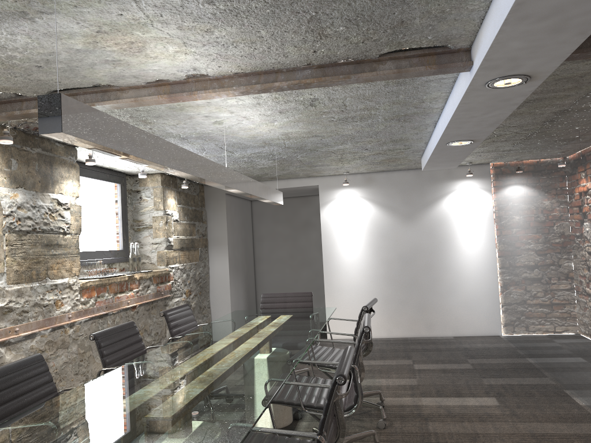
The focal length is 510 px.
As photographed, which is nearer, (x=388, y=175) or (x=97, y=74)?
(x=97, y=74)

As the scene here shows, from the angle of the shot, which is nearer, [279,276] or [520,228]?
[520,228]

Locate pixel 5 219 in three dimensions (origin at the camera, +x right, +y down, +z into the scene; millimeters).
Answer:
(-1867, -13, 3295)

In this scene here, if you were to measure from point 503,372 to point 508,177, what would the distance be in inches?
82.1

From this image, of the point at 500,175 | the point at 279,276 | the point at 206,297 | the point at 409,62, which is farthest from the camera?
the point at 279,276

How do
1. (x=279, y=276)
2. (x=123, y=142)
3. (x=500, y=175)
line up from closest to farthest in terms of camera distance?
1. (x=123, y=142)
2. (x=500, y=175)
3. (x=279, y=276)

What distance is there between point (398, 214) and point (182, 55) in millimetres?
4724

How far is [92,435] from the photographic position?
5.30 ft

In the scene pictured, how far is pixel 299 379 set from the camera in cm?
307

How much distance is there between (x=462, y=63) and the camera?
2379 millimetres

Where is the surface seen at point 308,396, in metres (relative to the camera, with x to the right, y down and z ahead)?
(0.07, 0.95, 2.78)

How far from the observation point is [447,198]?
6504mm

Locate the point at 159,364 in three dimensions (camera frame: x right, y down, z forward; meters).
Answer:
(-0.69, 0.72, 2.58)

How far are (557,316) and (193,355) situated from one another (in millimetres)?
3067

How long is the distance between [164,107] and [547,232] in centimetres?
326

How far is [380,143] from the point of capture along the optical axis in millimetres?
4672

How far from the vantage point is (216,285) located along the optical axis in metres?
6.99

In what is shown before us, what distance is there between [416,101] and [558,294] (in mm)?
2087

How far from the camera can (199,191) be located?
6.85 metres

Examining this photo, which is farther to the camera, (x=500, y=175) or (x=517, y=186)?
(x=500, y=175)

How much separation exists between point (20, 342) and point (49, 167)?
4.15 feet

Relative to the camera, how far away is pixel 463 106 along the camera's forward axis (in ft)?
9.64

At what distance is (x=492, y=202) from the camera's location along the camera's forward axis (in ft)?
21.0
